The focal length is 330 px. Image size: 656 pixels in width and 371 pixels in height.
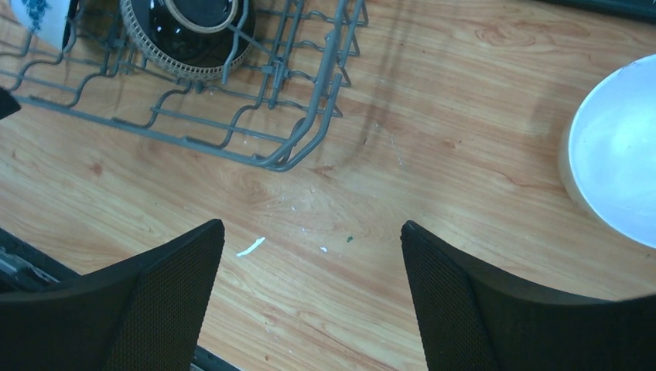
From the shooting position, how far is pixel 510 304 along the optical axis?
63 mm

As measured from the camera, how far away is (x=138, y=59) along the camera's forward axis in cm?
36.8

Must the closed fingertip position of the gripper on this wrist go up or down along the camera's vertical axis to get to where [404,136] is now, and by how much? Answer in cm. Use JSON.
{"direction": "up", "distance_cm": 6.0}

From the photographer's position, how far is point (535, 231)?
25.7 cm

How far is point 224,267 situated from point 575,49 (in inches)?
13.94

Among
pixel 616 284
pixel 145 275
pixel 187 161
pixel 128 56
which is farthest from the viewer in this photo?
pixel 128 56

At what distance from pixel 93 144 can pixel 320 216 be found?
0.28 metres

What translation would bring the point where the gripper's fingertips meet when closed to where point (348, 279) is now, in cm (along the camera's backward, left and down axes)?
(-14.2, -2.6, 6.4)

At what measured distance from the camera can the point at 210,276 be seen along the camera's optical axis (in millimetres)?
133

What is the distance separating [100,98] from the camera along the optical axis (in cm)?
37.7

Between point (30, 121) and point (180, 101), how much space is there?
0.21 m

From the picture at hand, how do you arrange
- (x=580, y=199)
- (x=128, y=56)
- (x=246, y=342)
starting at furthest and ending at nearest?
(x=128, y=56)
(x=246, y=342)
(x=580, y=199)

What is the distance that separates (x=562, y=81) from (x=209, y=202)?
0.33 meters

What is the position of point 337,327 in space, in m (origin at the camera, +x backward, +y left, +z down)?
(-0.290, -0.011, 0.126)

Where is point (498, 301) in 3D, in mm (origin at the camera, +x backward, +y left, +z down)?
(-68, -36, 24)

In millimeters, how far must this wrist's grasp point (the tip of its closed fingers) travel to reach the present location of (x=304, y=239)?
159

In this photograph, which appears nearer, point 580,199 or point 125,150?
point 580,199

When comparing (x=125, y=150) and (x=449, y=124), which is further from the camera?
(x=125, y=150)

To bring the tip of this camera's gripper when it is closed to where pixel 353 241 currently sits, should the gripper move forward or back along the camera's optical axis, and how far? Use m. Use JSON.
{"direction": "forward", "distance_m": 0.144}

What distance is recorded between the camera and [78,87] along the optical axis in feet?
1.26

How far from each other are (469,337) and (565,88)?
261 mm

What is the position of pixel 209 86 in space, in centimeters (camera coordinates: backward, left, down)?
(-34.0, 11.9, -10.0)

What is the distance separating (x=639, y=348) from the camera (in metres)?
0.04

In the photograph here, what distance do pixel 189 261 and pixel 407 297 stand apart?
8.34 inches

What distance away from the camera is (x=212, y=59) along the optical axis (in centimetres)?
27.7

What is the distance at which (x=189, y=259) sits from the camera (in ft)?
0.37

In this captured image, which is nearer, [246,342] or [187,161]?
[246,342]
